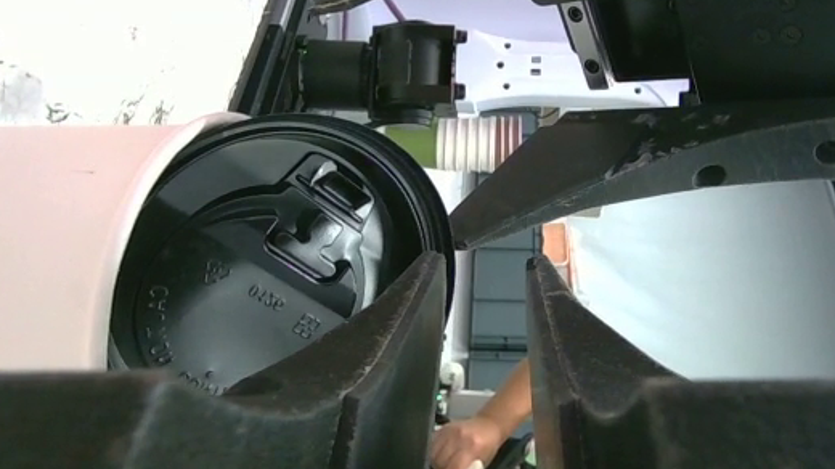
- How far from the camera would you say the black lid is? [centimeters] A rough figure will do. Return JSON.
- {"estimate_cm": 16}
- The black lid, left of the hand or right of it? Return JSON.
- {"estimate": "left"}
